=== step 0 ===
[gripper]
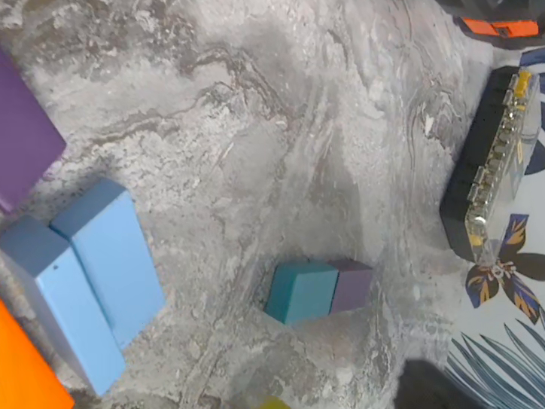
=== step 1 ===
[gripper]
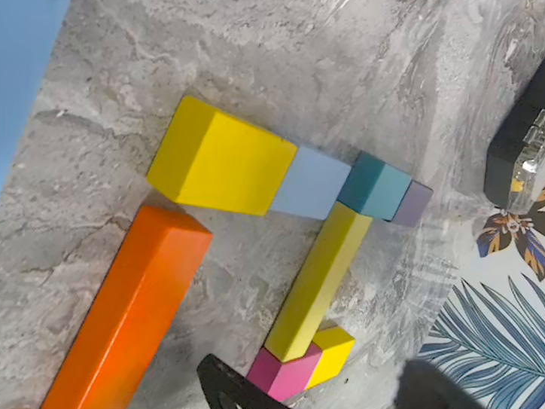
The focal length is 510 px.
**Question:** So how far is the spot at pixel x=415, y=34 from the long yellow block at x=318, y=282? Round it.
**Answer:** Around 5 inches, point to point.

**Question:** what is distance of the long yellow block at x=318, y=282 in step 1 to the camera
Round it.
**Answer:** I'd estimate 12 inches.

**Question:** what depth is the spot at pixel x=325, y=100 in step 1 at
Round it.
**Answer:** The depth is 9 inches.

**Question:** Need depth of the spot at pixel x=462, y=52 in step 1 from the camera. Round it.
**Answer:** 14 inches, roughly.

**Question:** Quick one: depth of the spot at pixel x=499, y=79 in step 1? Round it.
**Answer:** Roughly 19 inches from the viewpoint.

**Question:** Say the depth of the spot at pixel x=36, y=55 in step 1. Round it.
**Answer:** Around 4 inches.

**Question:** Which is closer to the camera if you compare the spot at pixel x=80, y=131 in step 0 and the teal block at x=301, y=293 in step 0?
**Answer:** Looks like the spot at pixel x=80, y=131 in step 0.

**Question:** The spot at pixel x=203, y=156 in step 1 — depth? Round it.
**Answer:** It's 6 inches away.

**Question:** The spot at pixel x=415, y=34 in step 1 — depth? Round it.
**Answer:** It's about 11 inches away.

